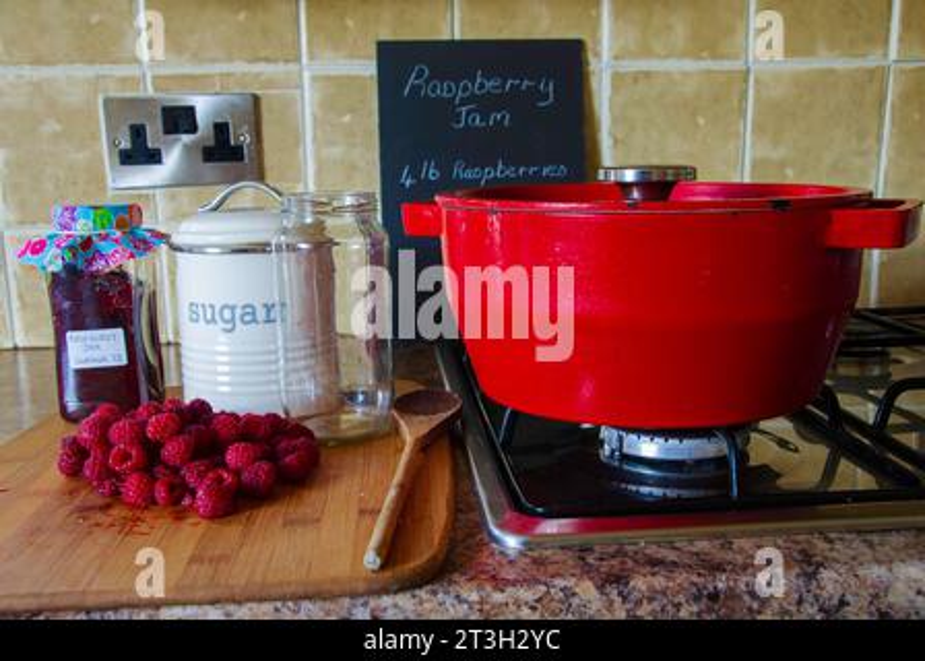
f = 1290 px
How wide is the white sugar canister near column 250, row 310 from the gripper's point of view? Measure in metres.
I'd say 0.109 m.
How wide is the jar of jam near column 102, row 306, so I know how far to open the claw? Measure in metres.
Maybe 0.074 m.
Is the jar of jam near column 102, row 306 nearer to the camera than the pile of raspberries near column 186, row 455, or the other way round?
Pretty sure it's the pile of raspberries.
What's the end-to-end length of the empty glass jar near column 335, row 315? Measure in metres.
Looks like 0.176 m.
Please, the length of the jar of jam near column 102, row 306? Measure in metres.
around 0.140 m
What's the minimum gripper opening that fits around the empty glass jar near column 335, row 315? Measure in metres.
Something like 0.075 m.
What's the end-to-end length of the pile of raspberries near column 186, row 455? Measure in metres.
Estimated 0.159 m.
